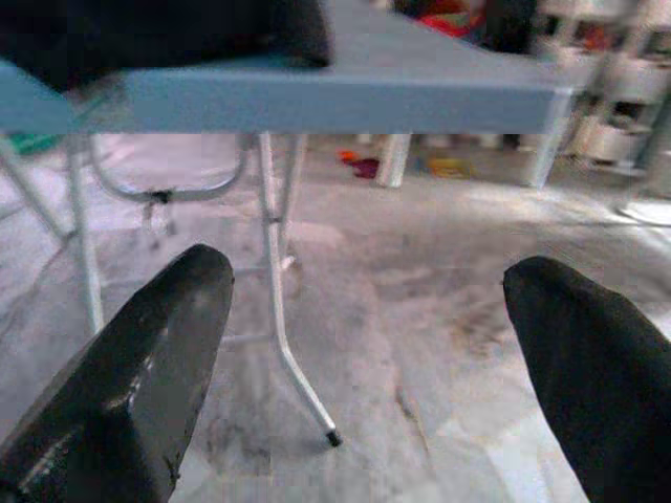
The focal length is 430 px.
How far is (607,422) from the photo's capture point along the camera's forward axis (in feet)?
0.22

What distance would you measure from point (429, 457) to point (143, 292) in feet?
2.85

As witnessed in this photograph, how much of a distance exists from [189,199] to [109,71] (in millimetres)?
548

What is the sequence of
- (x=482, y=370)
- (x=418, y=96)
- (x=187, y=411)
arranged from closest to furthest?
(x=187, y=411)
(x=418, y=96)
(x=482, y=370)

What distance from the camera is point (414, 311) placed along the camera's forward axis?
112.3 centimetres

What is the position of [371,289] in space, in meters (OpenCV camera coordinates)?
(0.101, 0.113, 1.181)

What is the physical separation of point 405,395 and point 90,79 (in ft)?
2.78

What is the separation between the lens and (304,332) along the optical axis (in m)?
1.03

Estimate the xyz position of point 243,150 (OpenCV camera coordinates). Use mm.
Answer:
(-167, -180, 775)

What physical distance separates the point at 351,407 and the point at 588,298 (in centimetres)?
87.2

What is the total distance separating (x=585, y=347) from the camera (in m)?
0.07

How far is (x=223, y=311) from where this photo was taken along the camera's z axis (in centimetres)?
9.4

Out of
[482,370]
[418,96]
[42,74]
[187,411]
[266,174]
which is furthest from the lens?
[482,370]

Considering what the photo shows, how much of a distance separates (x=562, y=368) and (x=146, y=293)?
76 millimetres

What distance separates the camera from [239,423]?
2.752 ft

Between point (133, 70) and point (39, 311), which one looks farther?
point (39, 311)

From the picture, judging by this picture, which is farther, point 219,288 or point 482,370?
point 482,370

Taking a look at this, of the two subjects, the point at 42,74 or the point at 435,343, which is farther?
the point at 435,343

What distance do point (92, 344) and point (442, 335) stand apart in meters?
1.06

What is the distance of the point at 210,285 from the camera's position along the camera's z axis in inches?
3.34

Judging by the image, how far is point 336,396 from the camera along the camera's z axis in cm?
90.3

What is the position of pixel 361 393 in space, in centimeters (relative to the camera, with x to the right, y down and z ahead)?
(5.6, 31.0, 91.2)

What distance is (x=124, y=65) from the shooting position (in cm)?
23.7
